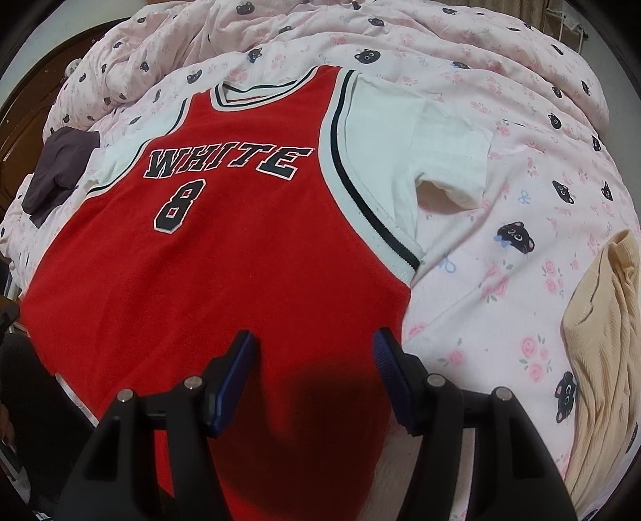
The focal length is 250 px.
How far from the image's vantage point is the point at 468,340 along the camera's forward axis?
0.348 ft

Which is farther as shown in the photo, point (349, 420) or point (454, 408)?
point (349, 420)

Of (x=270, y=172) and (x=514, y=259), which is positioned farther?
(x=270, y=172)

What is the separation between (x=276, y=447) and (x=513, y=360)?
0.129m

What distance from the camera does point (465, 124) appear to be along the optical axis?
0.175 metres

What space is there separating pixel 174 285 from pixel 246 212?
6.3cm

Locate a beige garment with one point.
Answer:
[601,341]

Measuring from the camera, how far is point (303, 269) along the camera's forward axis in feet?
0.411

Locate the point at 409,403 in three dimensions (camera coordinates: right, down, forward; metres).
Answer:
(0.031, 0.044, 0.068)

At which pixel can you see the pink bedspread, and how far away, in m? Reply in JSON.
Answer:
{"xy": [500, 280], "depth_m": 0.114}

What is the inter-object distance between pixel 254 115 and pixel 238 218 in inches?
5.38

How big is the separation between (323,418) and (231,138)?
22.4 cm

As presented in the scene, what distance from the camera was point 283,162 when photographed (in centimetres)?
16.6

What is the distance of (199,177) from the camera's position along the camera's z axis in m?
0.168

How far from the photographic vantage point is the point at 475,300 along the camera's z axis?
113 millimetres

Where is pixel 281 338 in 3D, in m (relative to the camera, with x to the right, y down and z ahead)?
(-0.016, 0.032, 0.112)

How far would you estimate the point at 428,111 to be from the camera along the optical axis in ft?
0.597

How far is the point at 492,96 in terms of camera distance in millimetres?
194

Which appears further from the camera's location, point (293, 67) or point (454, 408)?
point (293, 67)

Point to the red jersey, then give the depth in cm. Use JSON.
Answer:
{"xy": [240, 256], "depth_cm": 13.4}
